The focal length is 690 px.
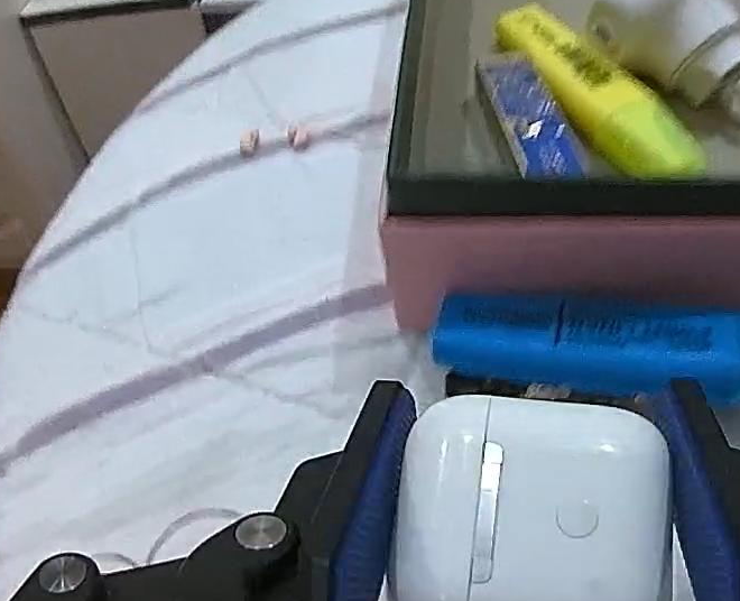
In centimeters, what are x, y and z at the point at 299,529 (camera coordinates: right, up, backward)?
(-1.0, -2.9, -8.5)

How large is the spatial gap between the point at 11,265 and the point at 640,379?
1.258 metres

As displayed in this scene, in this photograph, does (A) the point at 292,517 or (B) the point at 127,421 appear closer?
(A) the point at 292,517

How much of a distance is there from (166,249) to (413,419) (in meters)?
0.131

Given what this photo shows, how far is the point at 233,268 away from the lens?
8.30 inches

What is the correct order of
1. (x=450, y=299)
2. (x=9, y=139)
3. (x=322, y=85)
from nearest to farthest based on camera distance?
1. (x=450, y=299)
2. (x=322, y=85)
3. (x=9, y=139)

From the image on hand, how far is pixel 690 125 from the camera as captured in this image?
0.221m

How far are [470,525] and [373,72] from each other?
7.98 inches

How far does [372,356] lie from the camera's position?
190 millimetres

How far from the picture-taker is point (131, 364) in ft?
0.643

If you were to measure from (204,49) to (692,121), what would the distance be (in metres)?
0.207

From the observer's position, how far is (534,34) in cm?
23.6

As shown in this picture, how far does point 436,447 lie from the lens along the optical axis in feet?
0.336

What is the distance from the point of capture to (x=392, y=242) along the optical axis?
16.5cm

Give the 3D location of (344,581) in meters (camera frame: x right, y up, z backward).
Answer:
(-0.004, -0.034, -0.079)

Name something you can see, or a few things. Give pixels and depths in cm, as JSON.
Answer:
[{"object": "smooth white earbud case", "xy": [529, 544], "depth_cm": 9.2}, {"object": "blue marker", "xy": [636, 341], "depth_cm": 15.5}]

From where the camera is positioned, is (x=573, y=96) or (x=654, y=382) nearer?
(x=654, y=382)

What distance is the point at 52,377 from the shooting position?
19.7 centimetres
